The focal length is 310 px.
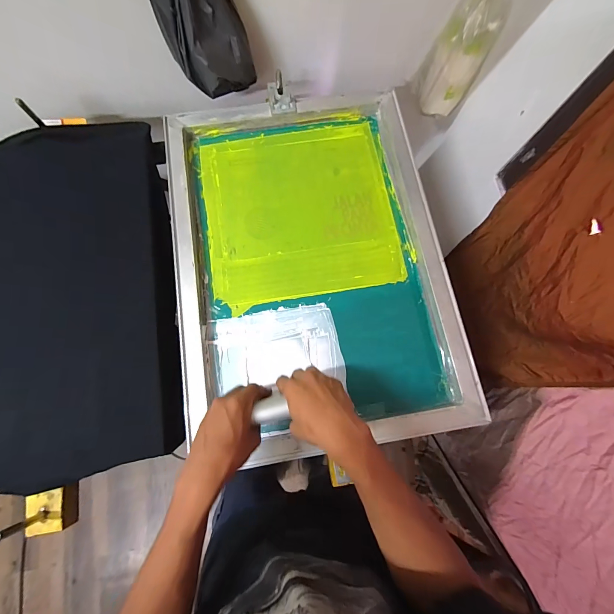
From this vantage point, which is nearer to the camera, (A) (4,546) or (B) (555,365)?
(B) (555,365)

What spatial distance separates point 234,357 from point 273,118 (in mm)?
484

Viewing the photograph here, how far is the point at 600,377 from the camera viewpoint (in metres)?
0.485

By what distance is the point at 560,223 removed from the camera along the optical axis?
1.842 ft

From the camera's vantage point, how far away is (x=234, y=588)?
347 mm

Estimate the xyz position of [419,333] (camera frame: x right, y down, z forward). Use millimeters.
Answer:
(195, 48, 534)

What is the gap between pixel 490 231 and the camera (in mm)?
740

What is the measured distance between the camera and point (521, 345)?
68.6 centimetres

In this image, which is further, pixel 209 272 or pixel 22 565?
pixel 22 565

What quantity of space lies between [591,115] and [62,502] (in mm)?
1036

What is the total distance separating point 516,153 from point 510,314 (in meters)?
0.340

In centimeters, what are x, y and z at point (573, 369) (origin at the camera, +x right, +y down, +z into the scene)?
(46.4, 11.0, 53.6)

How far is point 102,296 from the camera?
0.548m

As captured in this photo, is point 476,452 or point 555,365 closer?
point 555,365

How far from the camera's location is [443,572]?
300mm

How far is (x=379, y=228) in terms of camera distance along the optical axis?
59.1 centimetres

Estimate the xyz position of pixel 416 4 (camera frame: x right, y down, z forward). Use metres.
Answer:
(0.220, -0.610, 0.656)

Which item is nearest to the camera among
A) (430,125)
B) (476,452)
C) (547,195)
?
(547,195)

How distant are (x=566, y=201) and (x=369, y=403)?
0.490m

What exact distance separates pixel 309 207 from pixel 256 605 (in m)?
0.574

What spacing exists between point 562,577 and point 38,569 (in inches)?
66.37

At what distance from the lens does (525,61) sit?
616mm

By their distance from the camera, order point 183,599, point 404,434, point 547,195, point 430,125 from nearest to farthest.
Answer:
1. point 183,599
2. point 404,434
3. point 547,195
4. point 430,125
